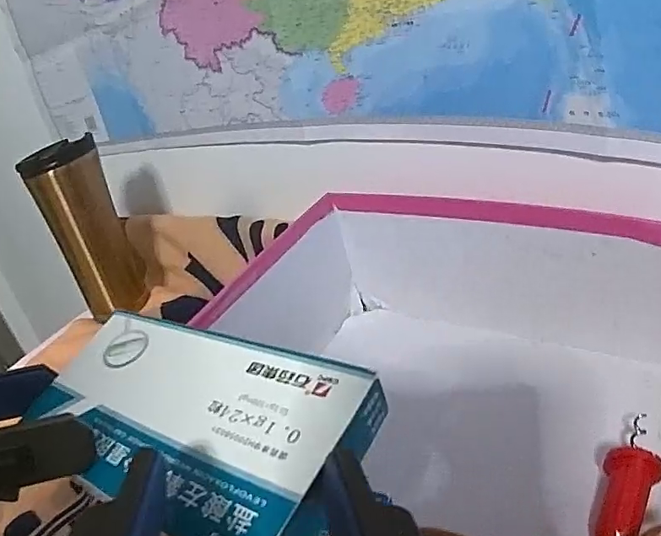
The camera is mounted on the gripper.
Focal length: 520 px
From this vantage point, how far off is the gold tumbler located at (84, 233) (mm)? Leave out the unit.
474
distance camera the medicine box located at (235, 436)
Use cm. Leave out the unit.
12.8
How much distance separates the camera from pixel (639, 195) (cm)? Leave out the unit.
29.2
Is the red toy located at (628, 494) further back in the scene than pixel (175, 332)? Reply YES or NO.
YES
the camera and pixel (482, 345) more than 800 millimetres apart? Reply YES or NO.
NO
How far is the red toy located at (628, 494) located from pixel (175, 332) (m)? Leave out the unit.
0.224
